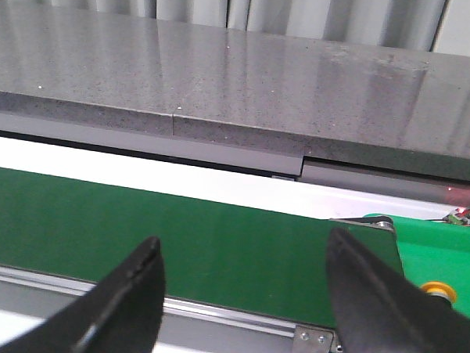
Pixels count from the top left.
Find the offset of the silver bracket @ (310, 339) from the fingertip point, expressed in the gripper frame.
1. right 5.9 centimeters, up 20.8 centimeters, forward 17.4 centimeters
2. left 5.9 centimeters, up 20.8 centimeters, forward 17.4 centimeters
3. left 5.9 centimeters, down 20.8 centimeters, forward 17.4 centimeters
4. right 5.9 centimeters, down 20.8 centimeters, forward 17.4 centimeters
4
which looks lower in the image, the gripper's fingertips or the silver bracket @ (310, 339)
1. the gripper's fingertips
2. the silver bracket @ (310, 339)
2
